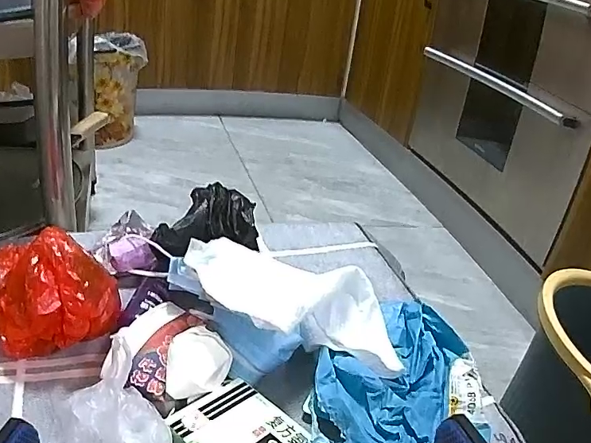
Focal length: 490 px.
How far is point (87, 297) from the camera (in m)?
0.340
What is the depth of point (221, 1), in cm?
136.8
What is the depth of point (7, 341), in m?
0.350
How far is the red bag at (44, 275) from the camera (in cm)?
36.4
